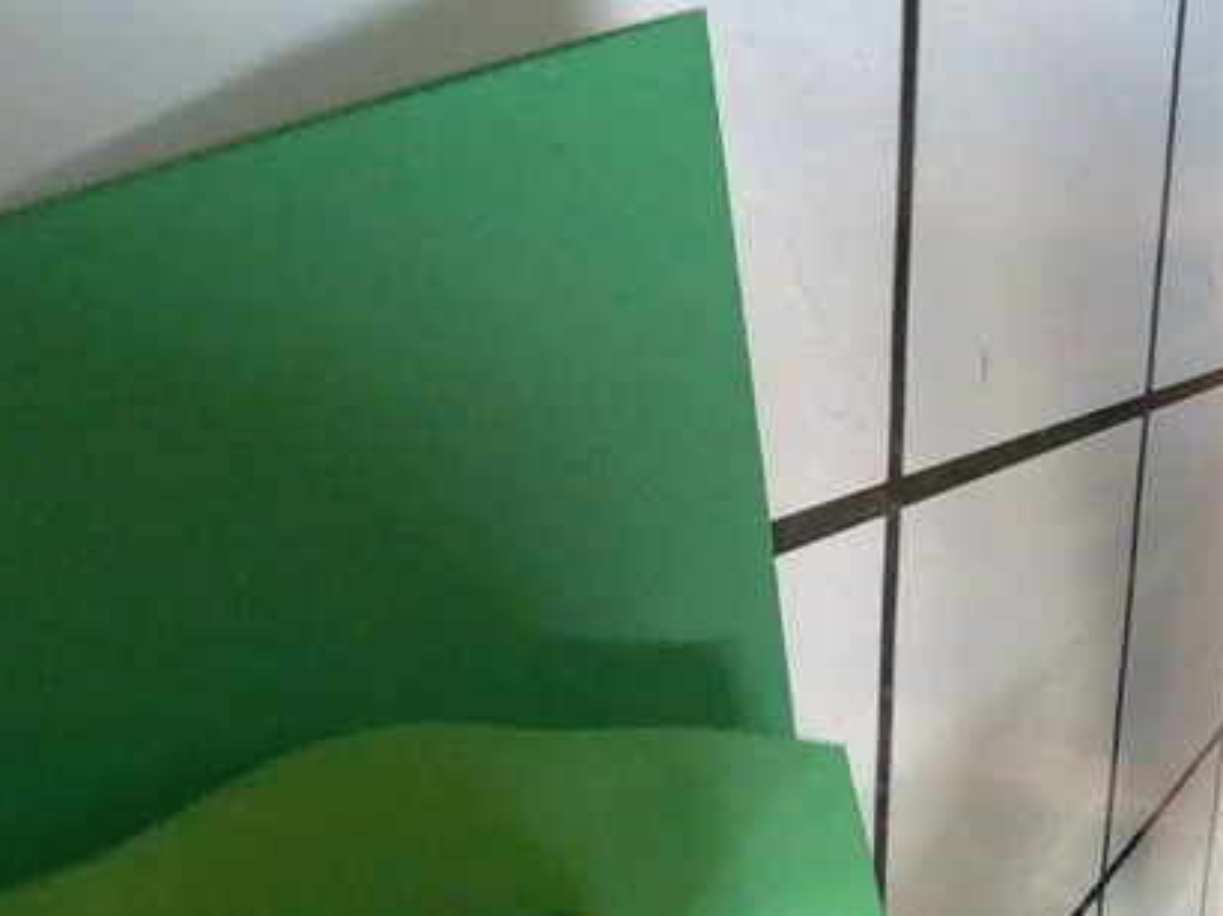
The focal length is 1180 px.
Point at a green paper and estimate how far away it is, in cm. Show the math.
Location: (174, 475)
Edge pixels: (165, 169), (284, 751)
Span in the image = √((284 − 165)² + (751 − 169)²) = 594 px
Actual span ≈ 3.5 cm
Distance = focal length × actual span / span in the image = 1180 × 3.5 / 594 = 7.0 cm
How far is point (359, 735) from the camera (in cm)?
7.7
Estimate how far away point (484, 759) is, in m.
0.082
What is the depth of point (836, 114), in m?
0.120
